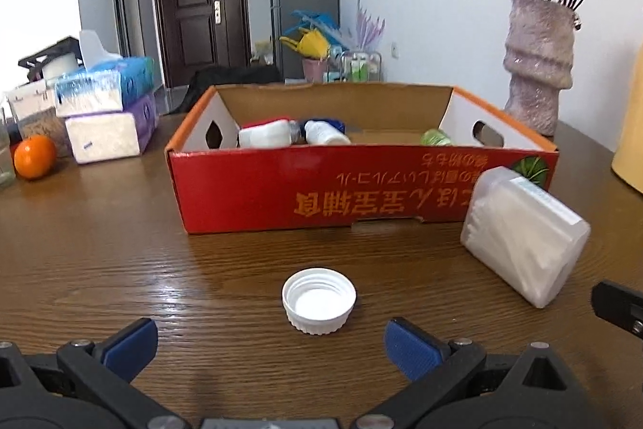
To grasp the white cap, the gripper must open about 4 cm.
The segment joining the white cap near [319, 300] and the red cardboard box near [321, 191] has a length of 9 cm.
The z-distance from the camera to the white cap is 20 cm.
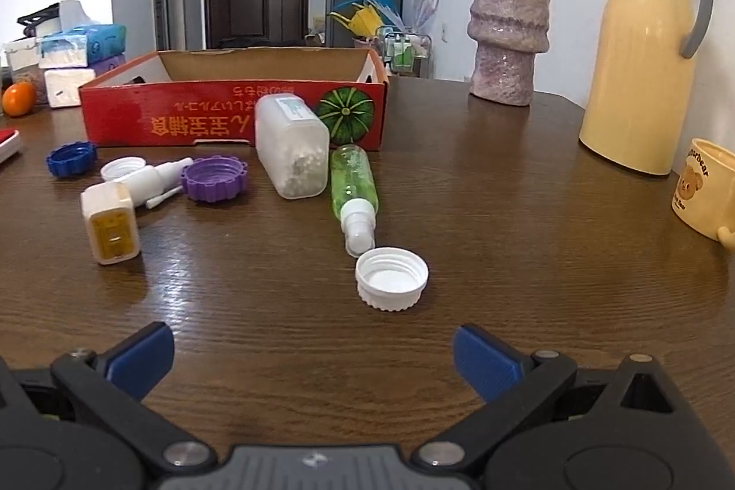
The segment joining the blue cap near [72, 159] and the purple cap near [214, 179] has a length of 16 cm.
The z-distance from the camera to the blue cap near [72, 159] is 37 cm.
